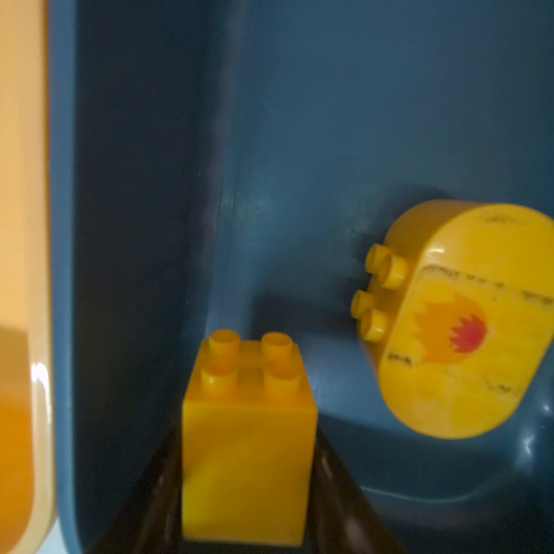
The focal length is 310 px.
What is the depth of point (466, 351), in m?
0.084
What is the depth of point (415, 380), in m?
0.088
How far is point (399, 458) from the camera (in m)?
0.128
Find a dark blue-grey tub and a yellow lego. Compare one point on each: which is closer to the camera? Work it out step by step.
Dark blue-grey tub: pixel (255, 128), depth: about 11.2 cm
Yellow lego: pixel (249, 405), depth: about 7.4 cm
Depths: 7.4 < 11.2
Closer: yellow lego
